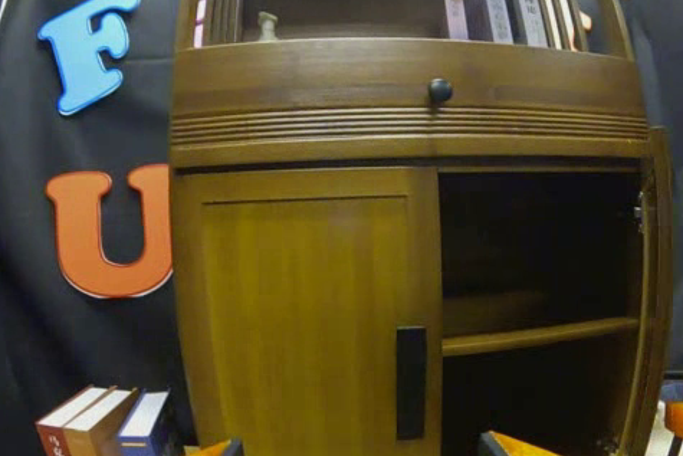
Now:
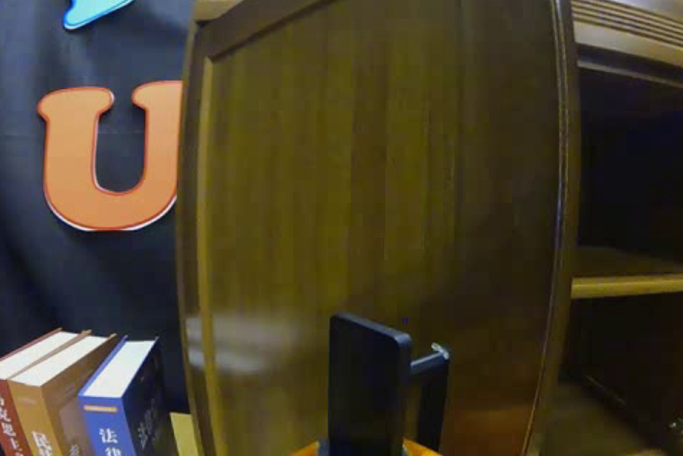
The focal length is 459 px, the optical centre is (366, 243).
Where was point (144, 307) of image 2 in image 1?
[157, 362]
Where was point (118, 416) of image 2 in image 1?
[147, 449]
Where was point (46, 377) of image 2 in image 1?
[91, 423]
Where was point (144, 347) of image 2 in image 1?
[161, 397]
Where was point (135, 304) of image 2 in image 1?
[149, 360]
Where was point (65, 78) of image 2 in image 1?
[66, 161]
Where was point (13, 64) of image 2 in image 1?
[18, 147]
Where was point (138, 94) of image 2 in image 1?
[132, 177]
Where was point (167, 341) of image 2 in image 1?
[177, 391]
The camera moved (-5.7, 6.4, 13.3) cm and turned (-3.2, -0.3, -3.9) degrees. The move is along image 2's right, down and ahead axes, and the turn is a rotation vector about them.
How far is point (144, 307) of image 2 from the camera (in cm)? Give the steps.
In image 1: (157, 362)
Lens distortion: too large to triangulate
Depth by eye ≈ 75.2 cm
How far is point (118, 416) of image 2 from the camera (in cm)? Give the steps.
In image 1: (147, 449)
Lens distortion: too large to triangulate
Depth by eye ≈ 31.2 cm
